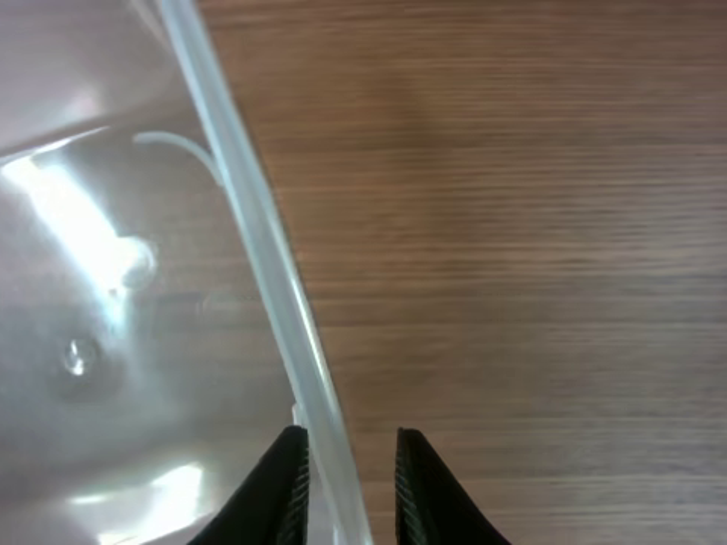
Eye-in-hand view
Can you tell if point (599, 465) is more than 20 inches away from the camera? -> Nope
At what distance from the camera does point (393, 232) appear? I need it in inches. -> Roughly 7.6 inches
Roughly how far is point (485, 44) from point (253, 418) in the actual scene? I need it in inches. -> Roughly 6.8 inches
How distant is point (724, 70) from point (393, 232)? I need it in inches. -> Roughly 5.8 inches
